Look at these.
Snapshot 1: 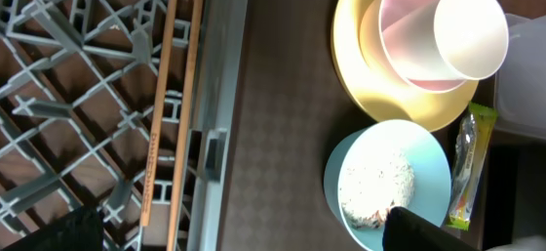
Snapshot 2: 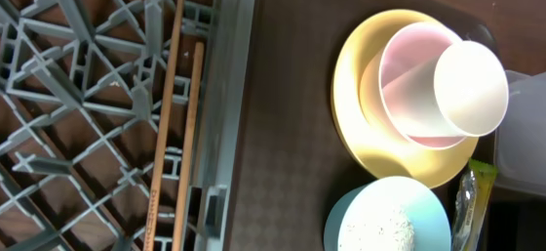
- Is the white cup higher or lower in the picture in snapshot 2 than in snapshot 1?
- lower
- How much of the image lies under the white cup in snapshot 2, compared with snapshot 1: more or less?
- less
